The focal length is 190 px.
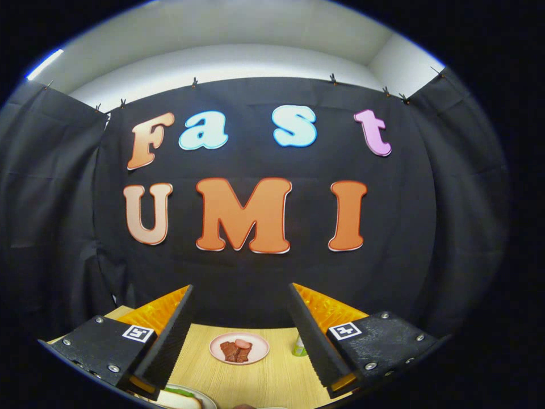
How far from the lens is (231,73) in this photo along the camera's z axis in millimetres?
781

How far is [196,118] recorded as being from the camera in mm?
705

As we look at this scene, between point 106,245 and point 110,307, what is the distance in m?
0.465

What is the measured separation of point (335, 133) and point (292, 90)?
31.2 centimetres

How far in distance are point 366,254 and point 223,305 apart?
63.6 centimetres

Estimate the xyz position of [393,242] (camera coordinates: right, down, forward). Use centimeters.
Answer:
(52.2, 17.4, 65.7)

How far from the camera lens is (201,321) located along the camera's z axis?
662mm

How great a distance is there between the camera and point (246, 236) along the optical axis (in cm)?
66.5

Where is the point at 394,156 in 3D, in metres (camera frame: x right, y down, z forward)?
(0.561, -0.248, 0.681)

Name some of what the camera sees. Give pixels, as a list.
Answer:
- light wooden table (271, 378)
- white plate (206, 400)

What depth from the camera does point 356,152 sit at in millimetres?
677

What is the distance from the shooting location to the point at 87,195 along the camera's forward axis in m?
0.664

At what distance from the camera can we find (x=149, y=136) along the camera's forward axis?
71.5 centimetres

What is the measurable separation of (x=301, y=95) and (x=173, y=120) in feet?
2.018

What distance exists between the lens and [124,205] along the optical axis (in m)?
0.710
